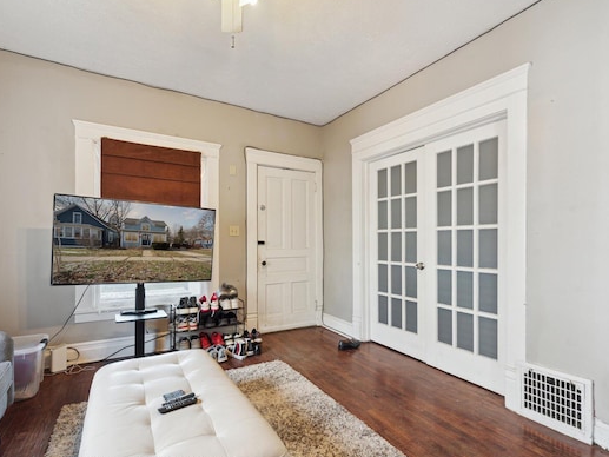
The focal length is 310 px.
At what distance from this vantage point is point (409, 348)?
10.1 feet

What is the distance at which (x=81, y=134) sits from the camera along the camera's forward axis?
2.89m

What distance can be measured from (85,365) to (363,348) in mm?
2702

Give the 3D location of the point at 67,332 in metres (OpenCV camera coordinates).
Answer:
(-2.15, 0.95, 2.78)

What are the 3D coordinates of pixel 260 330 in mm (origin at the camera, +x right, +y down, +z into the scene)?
(-534, 1254, 3753)

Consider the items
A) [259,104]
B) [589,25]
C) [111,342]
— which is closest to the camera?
[589,25]

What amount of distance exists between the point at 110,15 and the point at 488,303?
3.55m

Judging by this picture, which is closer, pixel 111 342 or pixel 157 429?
pixel 157 429

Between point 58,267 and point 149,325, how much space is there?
106 centimetres

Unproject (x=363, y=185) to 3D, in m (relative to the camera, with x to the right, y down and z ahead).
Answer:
(0.68, -0.49, 3.59)

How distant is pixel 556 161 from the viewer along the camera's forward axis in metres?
1.96

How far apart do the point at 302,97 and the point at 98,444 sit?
333 cm

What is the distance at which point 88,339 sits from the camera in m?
2.88

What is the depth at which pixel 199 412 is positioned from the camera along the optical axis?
1.32 metres

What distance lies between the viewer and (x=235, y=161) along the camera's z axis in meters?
3.68

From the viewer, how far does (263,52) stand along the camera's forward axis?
2.65 m

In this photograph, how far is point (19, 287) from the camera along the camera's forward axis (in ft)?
8.64

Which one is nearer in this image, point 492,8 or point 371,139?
point 492,8

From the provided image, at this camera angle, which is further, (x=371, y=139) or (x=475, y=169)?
(x=371, y=139)

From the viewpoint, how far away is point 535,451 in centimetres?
167

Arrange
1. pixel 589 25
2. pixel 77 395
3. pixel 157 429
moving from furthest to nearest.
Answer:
1. pixel 77 395
2. pixel 589 25
3. pixel 157 429

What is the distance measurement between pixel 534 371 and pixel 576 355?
268 mm

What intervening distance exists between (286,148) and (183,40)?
1.75 meters
